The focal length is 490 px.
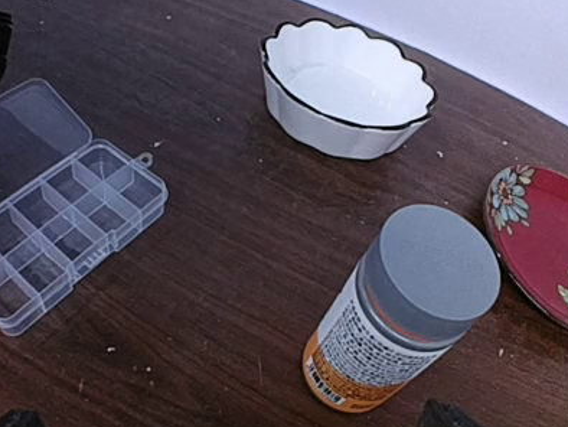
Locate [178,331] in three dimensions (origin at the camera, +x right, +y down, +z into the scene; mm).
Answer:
(-54, 62, 247)

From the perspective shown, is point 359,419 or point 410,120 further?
point 410,120

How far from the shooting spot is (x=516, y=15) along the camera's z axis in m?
0.457

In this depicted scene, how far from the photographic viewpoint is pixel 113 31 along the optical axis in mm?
407

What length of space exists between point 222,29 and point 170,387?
0.339 m

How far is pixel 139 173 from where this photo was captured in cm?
29.1

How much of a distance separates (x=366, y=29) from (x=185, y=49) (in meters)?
0.221

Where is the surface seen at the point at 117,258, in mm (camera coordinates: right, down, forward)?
(-94, 27, 265)

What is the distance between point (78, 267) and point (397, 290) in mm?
170

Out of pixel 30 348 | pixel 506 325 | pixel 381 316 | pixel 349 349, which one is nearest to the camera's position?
pixel 381 316

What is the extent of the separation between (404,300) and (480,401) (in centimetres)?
14.6

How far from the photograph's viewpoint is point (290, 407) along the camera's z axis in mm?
235

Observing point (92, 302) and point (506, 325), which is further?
point (506, 325)

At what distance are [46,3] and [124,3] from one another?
81 millimetres

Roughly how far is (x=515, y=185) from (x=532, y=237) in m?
0.047

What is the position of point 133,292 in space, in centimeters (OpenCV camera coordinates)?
(-8.1, 4.3, 25.4)

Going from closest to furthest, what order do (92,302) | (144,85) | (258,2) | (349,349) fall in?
1. (349,349)
2. (92,302)
3. (144,85)
4. (258,2)

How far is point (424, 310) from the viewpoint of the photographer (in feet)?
0.525

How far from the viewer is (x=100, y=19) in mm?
414

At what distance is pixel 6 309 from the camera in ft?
0.744

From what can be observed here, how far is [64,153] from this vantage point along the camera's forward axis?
30.3 centimetres

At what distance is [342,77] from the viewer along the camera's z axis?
16.21 inches

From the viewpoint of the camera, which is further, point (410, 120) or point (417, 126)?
point (410, 120)
